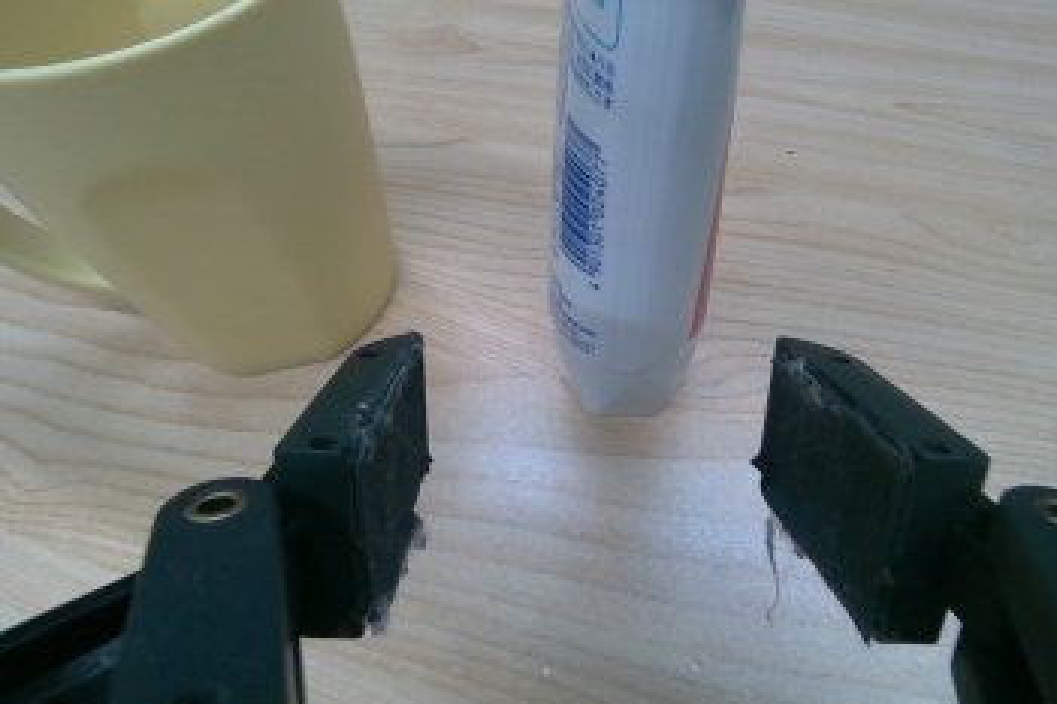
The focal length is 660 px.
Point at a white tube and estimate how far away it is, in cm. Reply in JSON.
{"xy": [647, 71], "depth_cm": 10.3}
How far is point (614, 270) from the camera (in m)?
0.132
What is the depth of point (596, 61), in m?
0.106
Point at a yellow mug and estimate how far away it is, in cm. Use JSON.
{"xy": [158, 116], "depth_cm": 11.6}
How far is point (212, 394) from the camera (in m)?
0.192
